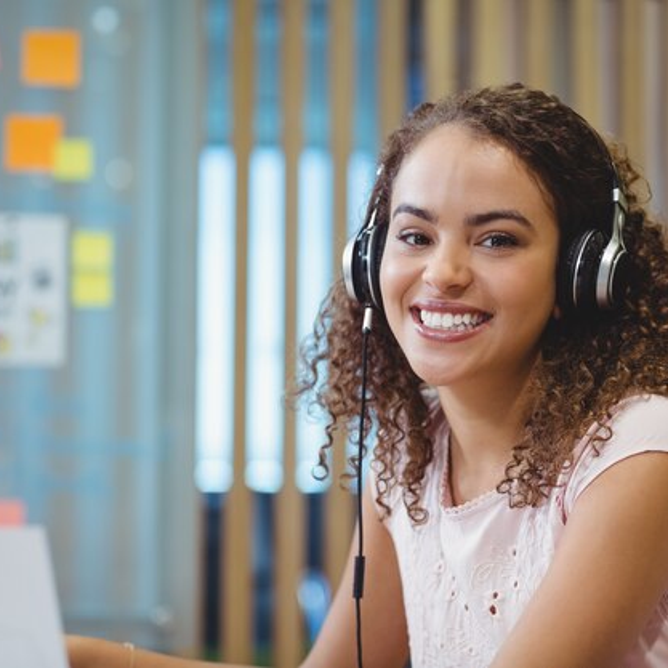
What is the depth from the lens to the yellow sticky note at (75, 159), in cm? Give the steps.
Opposite edges: (72, 137), (72, 181)
True span parallel to the image plane ≈ 10.6 cm
Apparent span = 181 − 137 = 44 px
Focal length ≈ 1260 px
Distance = focal length × true span / apparent span = 1260 × 10.6 / 44 = 303.5 cm
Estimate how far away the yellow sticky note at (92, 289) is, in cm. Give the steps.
Opposite edges: (71, 289), (113, 289)
True span parallel to the image plane ≈ 10.2 cm
Apparent span = 113 − 71 = 42 px
Distance = focal length × true span / apparent span = 1260 × 10.2 / 42 = 306.0 cm
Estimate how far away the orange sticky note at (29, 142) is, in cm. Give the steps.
Opposite edges: (3, 134), (62, 134)
True span parallel to the image plane ≈ 14.1 cm
Apparent span = 62 − 3 = 59 px
Distance = focal length × true span / apparent span = 1260 × 14.1 / 59 = 301.1 cm
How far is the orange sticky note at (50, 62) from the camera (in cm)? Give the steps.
Opposite edges: (21, 58), (81, 58)
True span parallel to the image plane ≈ 14.3 cm
Apparent span = 81 − 21 = 60 px
Distance = focal length × true span / apparent span = 1260 × 14.3 / 60 = 300.3 cm
